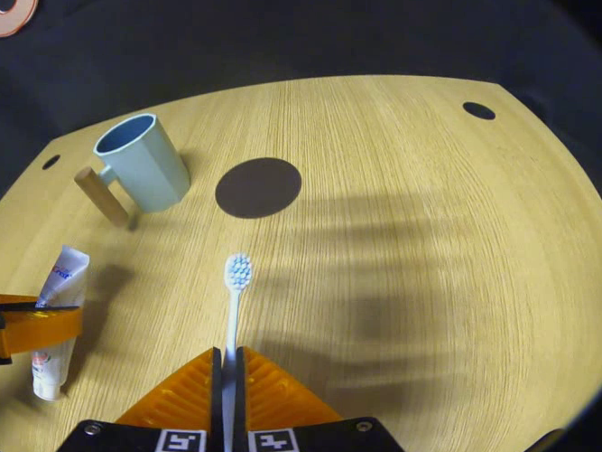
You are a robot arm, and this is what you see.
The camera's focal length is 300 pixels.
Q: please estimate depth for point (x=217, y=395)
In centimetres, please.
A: 9.4 centimetres.
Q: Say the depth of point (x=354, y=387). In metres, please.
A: 0.164 metres.
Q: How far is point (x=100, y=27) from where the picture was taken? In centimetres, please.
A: 29.9 centimetres.
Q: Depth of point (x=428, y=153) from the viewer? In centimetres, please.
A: 30.3 centimetres.
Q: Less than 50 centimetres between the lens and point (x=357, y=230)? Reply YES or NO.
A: YES.
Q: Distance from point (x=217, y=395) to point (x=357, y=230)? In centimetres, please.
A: 18.7 centimetres.
